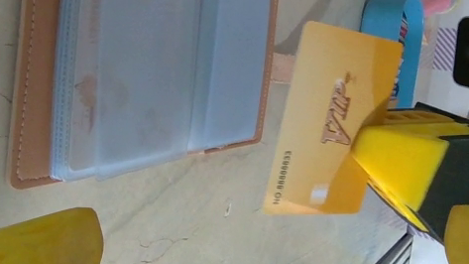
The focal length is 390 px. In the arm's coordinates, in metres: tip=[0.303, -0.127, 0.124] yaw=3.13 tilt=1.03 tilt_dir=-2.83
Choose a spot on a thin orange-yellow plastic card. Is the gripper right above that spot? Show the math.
Thin orange-yellow plastic card: at (332, 114)
Where the gripper would land: (48, 151)
Gap right in the image ≈ 0.084 m
Gap up in the image ≈ 0.005 m
Image right, in the arm's axes = (cos(yaw), sin(yaw)) = (cos(3.13), sin(3.13)) = (-1.000, 0.012)
Image up, in the arm's axes = (-sin(yaw), cos(yaw)) = (-0.012, -1.000)
Move = gap right × image right + gap up × image up = 0.084 × (-1.000, 0.012) + 0.005 × (-0.012, -1.000) = (-0.084, -0.004) m
Target = tip + move = (0.303, -0.127) + (-0.084, -0.004) = (0.219, -0.131) m
Length of the move = √((-0.084)² + (-0.004)²) = 0.084 m
Lined up (within 0.02 m)? 0.084 ≥ 0.02, so no
